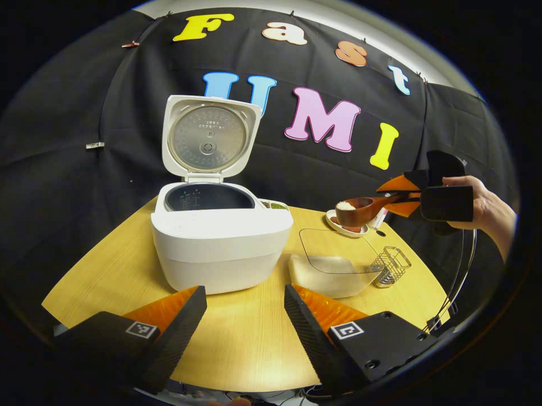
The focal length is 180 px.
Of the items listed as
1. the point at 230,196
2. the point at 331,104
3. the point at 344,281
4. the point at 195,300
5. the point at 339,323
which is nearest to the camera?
the point at 339,323

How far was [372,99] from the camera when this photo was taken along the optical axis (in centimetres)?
65.9

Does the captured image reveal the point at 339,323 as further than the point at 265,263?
No

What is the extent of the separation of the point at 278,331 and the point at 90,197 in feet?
3.160

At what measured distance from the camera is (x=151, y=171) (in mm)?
728

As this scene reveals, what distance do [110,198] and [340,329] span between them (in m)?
1.032

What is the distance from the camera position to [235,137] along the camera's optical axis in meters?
0.432

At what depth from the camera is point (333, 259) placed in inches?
18.78

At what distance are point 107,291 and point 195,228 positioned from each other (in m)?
0.267

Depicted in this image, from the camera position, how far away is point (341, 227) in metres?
0.684

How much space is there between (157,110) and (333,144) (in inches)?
33.16

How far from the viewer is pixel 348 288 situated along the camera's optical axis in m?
0.324

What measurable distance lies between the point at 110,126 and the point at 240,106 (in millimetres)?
713

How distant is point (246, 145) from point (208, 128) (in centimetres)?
11.4

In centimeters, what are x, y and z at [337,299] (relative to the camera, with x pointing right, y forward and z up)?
(16.9, 35.0, -25.2)

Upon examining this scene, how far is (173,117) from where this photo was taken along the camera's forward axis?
0.326 meters

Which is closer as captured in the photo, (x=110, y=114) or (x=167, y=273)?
(x=167, y=273)

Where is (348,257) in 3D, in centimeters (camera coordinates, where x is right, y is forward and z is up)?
(25.2, 51.3, -19.0)

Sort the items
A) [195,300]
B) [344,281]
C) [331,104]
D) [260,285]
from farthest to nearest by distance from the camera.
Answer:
[331,104] > [260,285] > [344,281] > [195,300]

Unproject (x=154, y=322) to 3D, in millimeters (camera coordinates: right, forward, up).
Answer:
(-67, 69, -84)

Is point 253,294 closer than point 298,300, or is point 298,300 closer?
point 298,300

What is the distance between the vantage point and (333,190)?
0.886 meters

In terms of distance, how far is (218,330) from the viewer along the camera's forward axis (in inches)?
8.80
